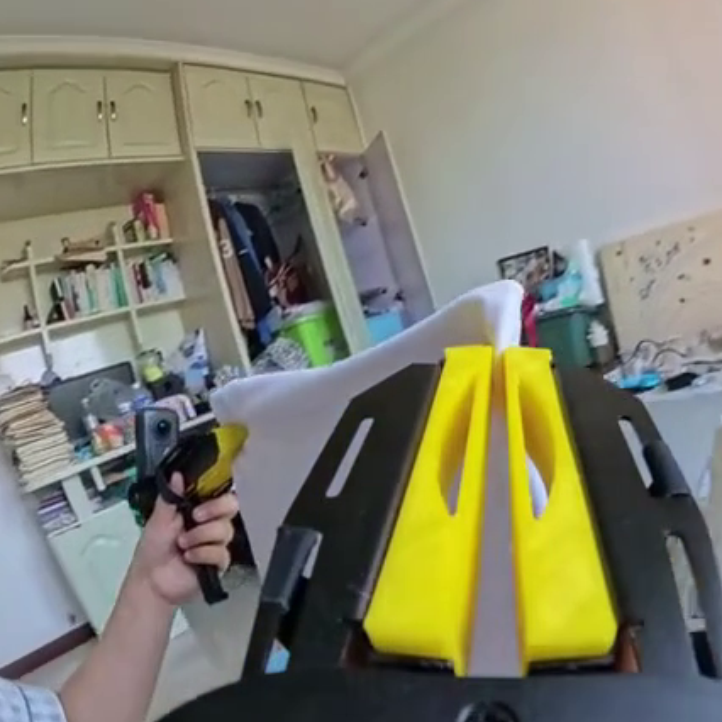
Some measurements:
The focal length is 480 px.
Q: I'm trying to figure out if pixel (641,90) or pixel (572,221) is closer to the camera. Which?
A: pixel (641,90)
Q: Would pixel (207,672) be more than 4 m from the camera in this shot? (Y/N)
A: N
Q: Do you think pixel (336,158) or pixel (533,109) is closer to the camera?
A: That would be pixel (533,109).
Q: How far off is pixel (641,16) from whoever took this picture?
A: Looks like 2.58 m.
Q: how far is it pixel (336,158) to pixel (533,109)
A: ~2.03 m
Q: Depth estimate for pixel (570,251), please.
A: 3.40 m, roughly.
